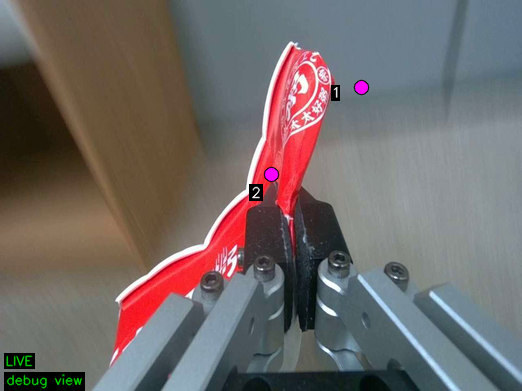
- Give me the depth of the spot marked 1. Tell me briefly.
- Roughly 0.473 m from the viewpoint.
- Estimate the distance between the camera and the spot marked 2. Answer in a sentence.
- The depth is 0.145 m.
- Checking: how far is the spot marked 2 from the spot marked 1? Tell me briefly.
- Roughly 0.396 m in a straight line.
